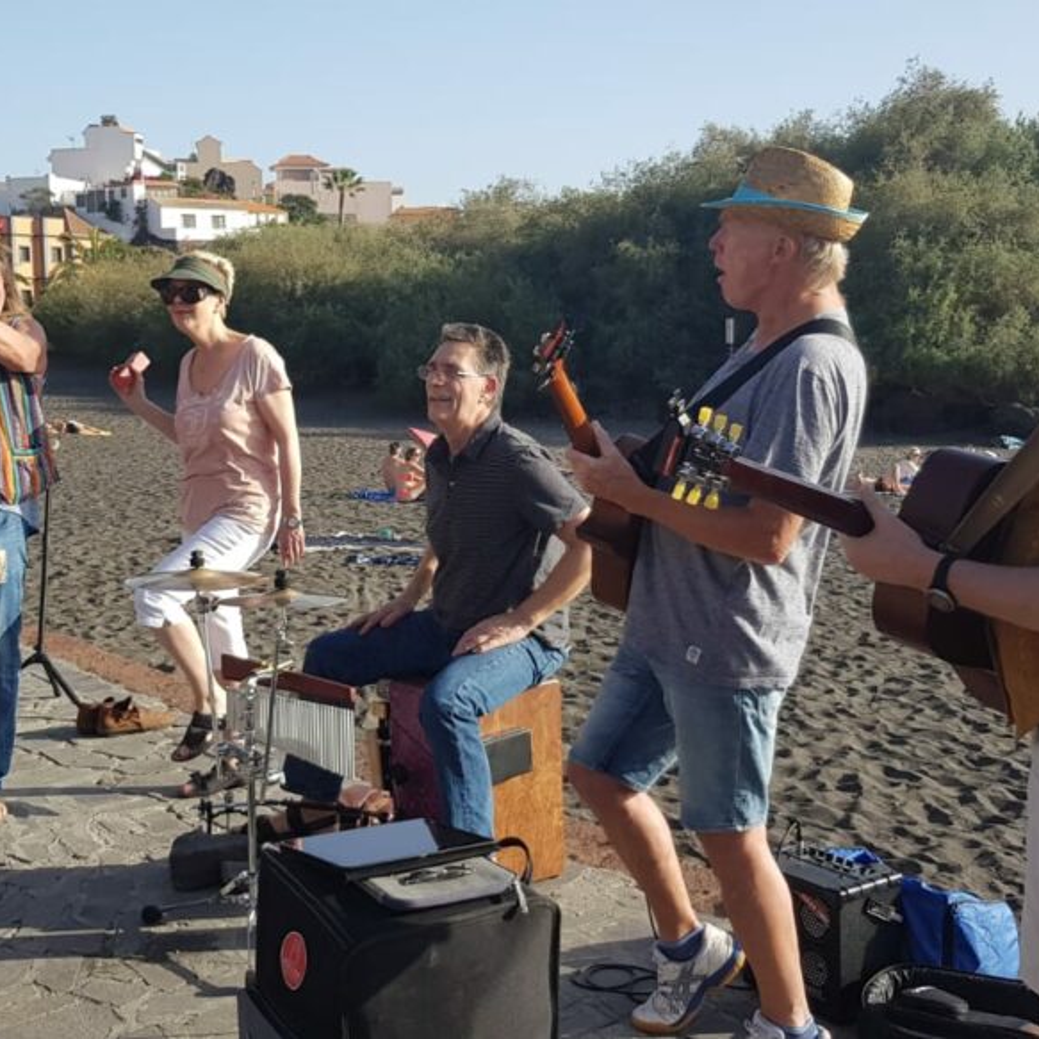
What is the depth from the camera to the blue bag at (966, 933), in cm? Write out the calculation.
Edge pixels: (901, 917), (1018, 938)
Actual span across the view: about 32.7 cm
Span in the image = sqrt((1018 - 901)^2 + (938 - 917)^2) = 119 px
Focal length: about 1410 px
Depth = focal length * actual span / span in the image = 1410 * 32.7 / 119 = 387.5 cm
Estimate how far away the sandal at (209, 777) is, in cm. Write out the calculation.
Edge pixels: (180, 787), (245, 770)
Actual span across the view: about 23.6 cm
Span in the image = sqrt((245 - 180)^2 + (787 - 770)^2) = 67 px
Depth = focal length * actual span / span in the image = 1410 * 23.6 / 67 = 496.7 cm
